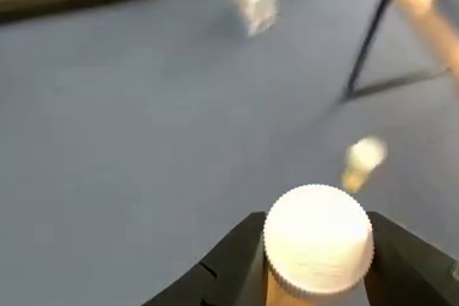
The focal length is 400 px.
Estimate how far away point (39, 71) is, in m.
0.412
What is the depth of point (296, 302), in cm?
9.4
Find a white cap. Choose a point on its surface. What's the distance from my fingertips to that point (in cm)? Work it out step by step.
Where the fingertips would meet: at (324, 232), depth ≈ 10.9 cm
White cap: at (313, 269), depth ≈ 8.6 cm
Ahead = object depth − fingertip depth = 8.6 − 10.9 = -2.3 cm
Right of the fingertips ≈ -0.5 cm
Down from the fingertips ≈ 0.4 cm
Straight-line distance = √(ahead² + right² + down²) = √((-2.3)² + (-0.5)² + 0.4²) = 2.4 cm
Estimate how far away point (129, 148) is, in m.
0.380
